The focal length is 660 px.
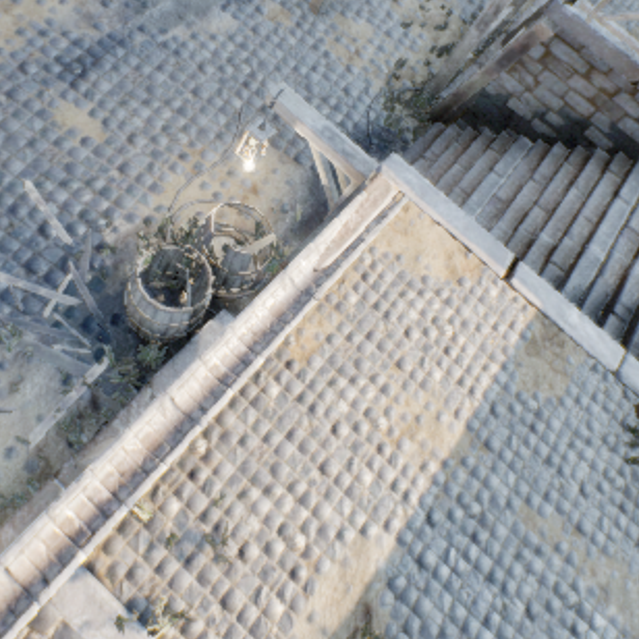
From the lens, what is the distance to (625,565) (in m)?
6.09

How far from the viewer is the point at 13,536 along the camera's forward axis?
276 inches

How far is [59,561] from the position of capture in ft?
14.7

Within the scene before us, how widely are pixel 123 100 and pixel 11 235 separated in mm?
2871

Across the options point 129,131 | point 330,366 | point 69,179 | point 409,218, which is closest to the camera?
point 330,366

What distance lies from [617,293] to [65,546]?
6871mm

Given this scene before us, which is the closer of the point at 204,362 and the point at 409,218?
the point at 204,362

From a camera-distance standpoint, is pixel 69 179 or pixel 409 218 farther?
pixel 69 179

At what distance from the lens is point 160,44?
10.5 meters

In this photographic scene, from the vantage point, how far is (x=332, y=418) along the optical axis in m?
5.60

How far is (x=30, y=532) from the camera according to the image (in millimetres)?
4424

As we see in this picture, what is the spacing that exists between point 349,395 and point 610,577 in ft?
8.57

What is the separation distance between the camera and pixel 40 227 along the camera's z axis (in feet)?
28.3

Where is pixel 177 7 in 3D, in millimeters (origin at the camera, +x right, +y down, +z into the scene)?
(-2517, -5529, 10928)

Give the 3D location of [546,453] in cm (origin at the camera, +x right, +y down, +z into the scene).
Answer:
(198, 112, 623)

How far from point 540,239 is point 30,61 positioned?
7981mm

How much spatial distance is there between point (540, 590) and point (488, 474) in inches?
35.9

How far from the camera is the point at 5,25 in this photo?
9552 mm

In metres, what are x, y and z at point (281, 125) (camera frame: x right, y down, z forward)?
(-0.66, -3.29, 10.75)

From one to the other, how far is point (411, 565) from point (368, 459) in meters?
0.81

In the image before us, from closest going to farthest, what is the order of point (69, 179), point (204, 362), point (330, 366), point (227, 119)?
point (204, 362) → point (330, 366) → point (69, 179) → point (227, 119)

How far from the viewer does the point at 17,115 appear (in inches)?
358
